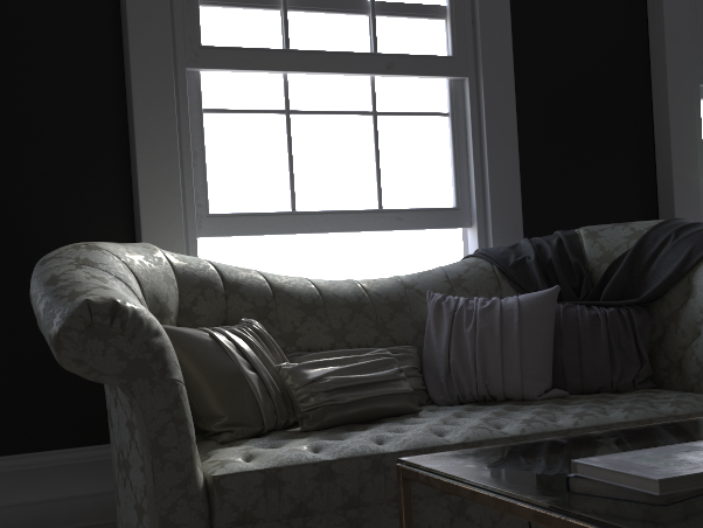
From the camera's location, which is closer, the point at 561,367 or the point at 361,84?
the point at 561,367

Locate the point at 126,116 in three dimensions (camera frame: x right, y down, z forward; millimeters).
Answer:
(-956, -628, 4502)

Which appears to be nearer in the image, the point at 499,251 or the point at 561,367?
the point at 561,367

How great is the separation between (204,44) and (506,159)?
152 centimetres

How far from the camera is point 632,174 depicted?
5.46m

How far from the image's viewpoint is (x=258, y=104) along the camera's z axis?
469cm

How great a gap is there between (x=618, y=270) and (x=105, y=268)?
2.11m

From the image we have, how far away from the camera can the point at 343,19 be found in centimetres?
480

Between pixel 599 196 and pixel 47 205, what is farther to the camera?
pixel 599 196

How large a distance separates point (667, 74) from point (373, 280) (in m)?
2.19

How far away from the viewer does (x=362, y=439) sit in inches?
126

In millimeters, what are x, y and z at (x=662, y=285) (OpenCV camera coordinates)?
(1240, 85, 4068)

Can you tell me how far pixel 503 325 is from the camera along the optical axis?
156 inches

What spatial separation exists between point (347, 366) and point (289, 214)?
49.7 inches

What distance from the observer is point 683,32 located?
215 inches

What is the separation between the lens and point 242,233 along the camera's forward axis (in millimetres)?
4602

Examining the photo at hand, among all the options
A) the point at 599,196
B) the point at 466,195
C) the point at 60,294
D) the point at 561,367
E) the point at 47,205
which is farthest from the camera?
the point at 599,196

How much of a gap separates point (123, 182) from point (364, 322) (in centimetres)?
123

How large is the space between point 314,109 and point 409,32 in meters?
0.60

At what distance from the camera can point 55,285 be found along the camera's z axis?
3004mm

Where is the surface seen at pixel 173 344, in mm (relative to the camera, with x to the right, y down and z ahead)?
(-589, 266, 3458)

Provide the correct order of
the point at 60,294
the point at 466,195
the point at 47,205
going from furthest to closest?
the point at 466,195 > the point at 47,205 > the point at 60,294

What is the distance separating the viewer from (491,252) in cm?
448
